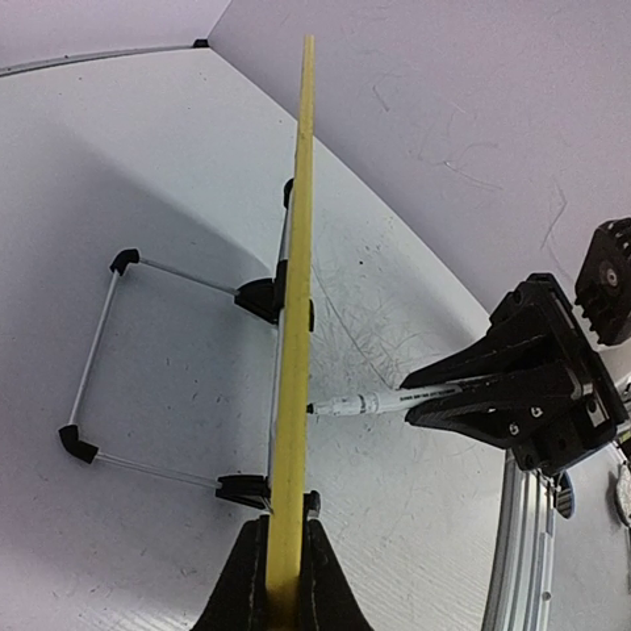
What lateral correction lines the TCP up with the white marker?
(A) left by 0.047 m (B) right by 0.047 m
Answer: B
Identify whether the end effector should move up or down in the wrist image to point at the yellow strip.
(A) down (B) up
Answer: B
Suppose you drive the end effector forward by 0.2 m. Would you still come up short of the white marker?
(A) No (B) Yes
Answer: A
